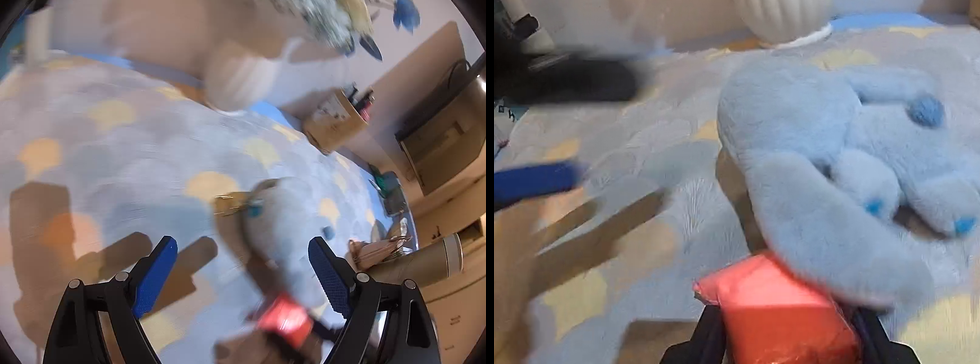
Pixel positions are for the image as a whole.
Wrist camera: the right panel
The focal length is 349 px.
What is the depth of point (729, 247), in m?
0.159
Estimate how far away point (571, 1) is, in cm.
33.4
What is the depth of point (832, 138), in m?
0.128
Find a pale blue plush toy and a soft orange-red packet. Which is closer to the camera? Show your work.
Pale blue plush toy: at (838, 165), depth ≈ 12.3 cm
Soft orange-red packet: at (782, 328), depth ≈ 10.2 cm
Comparison: 10.2 < 12.3
Answer: soft orange-red packet
